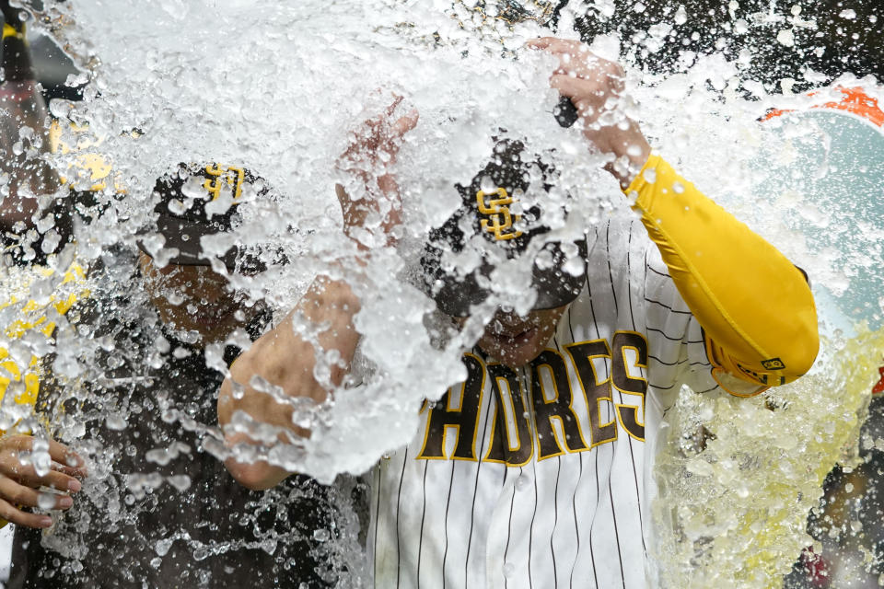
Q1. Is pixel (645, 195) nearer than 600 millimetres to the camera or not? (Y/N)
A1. N

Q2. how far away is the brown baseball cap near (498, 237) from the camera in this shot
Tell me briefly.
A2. Approximately 909 millimetres.

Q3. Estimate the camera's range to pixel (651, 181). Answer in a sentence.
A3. Pixel (651, 181) sits about 912 millimetres away.

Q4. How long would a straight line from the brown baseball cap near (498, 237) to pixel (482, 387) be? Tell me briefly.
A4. 201 millimetres

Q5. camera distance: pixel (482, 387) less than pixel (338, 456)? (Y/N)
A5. N

